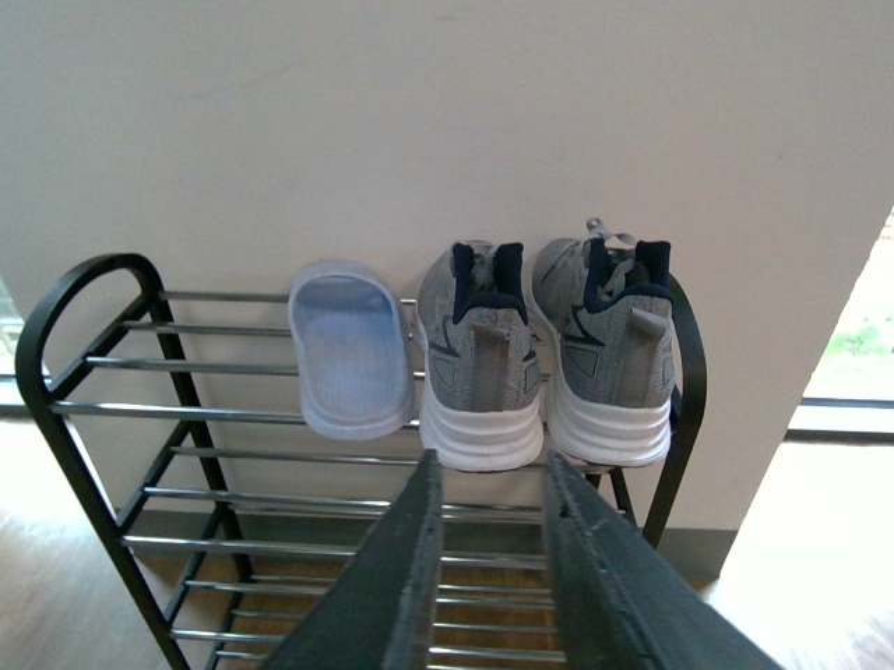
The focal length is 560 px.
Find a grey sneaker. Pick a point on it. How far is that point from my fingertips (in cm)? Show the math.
Where the fingertips would meet: at (491, 466), depth ~ 10.0 cm
Grey sneaker: at (479, 418), depth ~ 31.9 cm
Forward = object depth - fingertip depth = 31.9 - 10.0 = 21.9 cm
Right of the fingertips ~ 1.1 cm
Down from the fingertips ~ 2.1 cm
Straight-line distance = sqrt(forward**2 + right**2 + down**2) = sqrt(21.9**2 + 1.1**2 + 2.1**2) = 22.0 cm
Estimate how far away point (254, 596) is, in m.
0.796
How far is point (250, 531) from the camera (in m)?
0.797
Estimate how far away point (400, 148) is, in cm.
47.9
